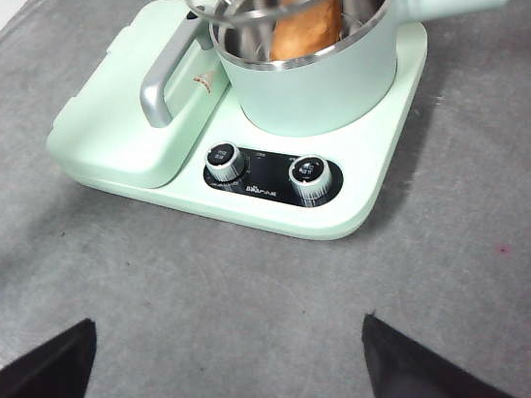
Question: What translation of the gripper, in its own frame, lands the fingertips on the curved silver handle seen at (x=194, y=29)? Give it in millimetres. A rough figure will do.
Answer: The fingertips will meet the curved silver handle seen at (x=194, y=29) after a gripper-frame move of 33 mm left, 97 mm up and 361 mm forward.

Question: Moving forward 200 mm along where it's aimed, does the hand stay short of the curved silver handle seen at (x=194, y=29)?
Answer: yes

